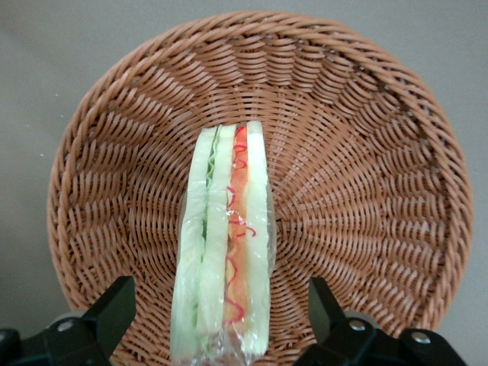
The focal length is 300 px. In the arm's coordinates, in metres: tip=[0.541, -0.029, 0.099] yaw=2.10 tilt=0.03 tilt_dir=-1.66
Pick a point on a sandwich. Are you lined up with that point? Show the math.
Sandwich: pixel (225, 260)
Spot straight below the gripper: (224, 281)
Gap right in the picture ≈ 0.002 m
Gap up in the picture ≈ 0.015 m
Picture right, in the arm's axes = (cos(yaw), sin(yaw)) = (cos(2.10), sin(2.10)) = (-0.505, 0.863)
Picture up, in the arm's axes = (-sin(yaw), cos(yaw)) = (-0.863, -0.505)
Move = gap right · picture right + gap up · picture up = 0.002 · (-0.505, 0.863) + 0.015 · (-0.863, -0.505) = (-0.014, -0.006) m
Target = tip + move = (0.541, -0.029) + (-0.014, -0.006) = (0.527, -0.035) m
Distance to move = √((-0.014)² + (-0.006)²) = 0.015 m
Lined up (within 0.02 m)? 0.015 < 0.02, so yes
